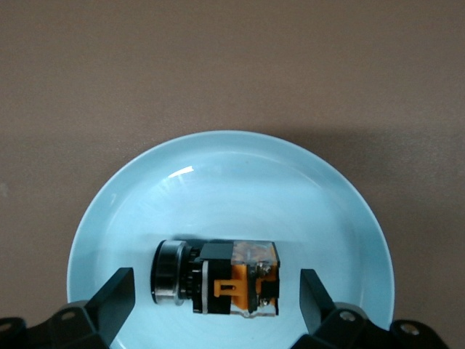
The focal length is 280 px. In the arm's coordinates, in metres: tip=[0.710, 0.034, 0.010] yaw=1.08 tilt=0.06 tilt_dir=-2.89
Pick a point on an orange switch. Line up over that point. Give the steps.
Orange switch: at (218, 285)
Spot straight below the gripper: (217, 284)
Gap right in the picture: about 0.004 m
Gap up in the picture: about 0.010 m
Picture right, in the arm's axes = (cos(yaw), sin(yaw)) = (cos(1.08), sin(1.08)) = (0.471, 0.882)
Picture up, in the arm's axes = (-sin(yaw), cos(yaw)) = (-0.882, 0.471)
Move = gap right * picture right + gap up * picture up = 0.004 * (0.471, 0.882) + 0.010 * (-0.882, 0.471) = (-0.007, 0.008) m
New position = tip + move = (0.710, 0.034) + (-0.007, 0.008) = (0.703, 0.042) m
Distance to move = sqrt((-0.007)^2 + 0.008^2) = 0.011 m
Lined up before moving (within 0.02 m)? 0.011 < 0.02, so yes
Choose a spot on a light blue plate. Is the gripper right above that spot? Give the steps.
Light blue plate: at (218, 182)
Spot straight below the gripper: (217, 284)
Gap right in the picture: about 0.002 m
Gap up in the picture: about 0.059 m
Picture right, in the arm's axes = (cos(yaw), sin(yaw)) = (cos(1.08), sin(1.08)) = (0.471, 0.882)
Picture up, in the arm's axes = (-sin(yaw), cos(yaw)) = (-0.882, 0.471)
Move = gap right * picture right + gap up * picture up = 0.002 * (0.471, 0.882) + 0.059 * (-0.882, 0.471) = (-0.051, 0.030) m
New position = tip + move = (0.710, 0.034) + (-0.051, 0.030) = (0.659, 0.064) m
Distance to move = sqrt((-0.051)^2 + 0.030^2) = 0.059 m
Lined up (within 0.02 m)? 0.059 >= 0.02, so no
